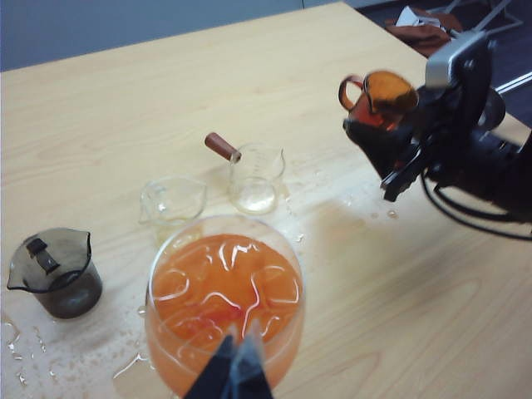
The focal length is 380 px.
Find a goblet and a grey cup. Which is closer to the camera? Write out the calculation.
Goblet: pixel (224, 299), depth ~ 17.4 cm
Grey cup: pixel (54, 270), depth ~ 34.6 cm
Compare the depths: 17.4 < 34.6
Answer: goblet
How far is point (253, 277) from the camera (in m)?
0.182
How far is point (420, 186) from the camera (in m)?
0.489
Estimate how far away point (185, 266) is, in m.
0.180
